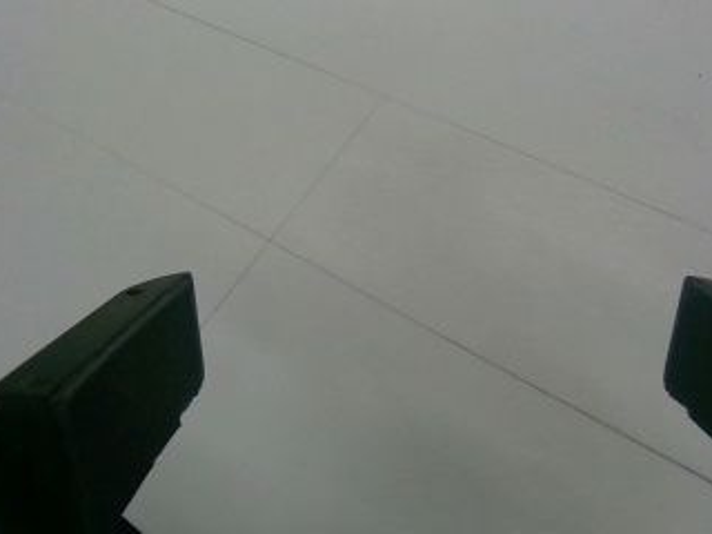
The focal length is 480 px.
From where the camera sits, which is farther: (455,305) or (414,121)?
(414,121)

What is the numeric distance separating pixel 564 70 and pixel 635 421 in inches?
6.53

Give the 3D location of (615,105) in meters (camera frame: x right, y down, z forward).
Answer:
(0.121, -0.075, 0.218)

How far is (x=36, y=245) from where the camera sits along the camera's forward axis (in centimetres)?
22.0

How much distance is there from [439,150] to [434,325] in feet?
0.274

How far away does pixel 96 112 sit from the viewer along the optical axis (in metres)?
0.251

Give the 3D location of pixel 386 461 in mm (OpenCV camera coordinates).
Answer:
(11, 67, 165)

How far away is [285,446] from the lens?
0.560ft

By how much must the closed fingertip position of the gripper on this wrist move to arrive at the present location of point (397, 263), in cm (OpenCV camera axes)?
(0.1, -1.0, 8.4)

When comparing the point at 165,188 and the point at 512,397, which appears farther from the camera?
the point at 165,188

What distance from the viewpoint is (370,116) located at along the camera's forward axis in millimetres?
230

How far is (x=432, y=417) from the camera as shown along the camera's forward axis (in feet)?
0.554

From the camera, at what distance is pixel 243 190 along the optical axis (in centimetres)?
22.0

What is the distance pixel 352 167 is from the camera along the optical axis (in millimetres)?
219

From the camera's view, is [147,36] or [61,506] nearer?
[61,506]

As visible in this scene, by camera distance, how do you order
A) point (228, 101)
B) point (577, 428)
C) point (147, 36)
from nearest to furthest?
1. point (577, 428)
2. point (228, 101)
3. point (147, 36)

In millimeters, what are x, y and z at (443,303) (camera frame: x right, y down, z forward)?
(34, 14, 186)

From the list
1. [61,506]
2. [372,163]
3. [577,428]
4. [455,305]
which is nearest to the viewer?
[61,506]

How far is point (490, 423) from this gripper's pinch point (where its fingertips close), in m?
0.078

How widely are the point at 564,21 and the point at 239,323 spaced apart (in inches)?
8.73

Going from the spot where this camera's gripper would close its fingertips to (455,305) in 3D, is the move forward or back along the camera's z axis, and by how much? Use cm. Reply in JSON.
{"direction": "forward", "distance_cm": 7.3}

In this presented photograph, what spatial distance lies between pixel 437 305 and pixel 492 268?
0.028 m

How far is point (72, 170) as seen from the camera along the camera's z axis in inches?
9.29

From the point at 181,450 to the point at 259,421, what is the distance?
0.095 ft

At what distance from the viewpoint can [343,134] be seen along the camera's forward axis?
0.227 m

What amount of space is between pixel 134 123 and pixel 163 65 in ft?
0.131

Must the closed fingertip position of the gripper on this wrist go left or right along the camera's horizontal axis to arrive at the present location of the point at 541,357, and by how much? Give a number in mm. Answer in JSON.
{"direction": "right", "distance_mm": 52}
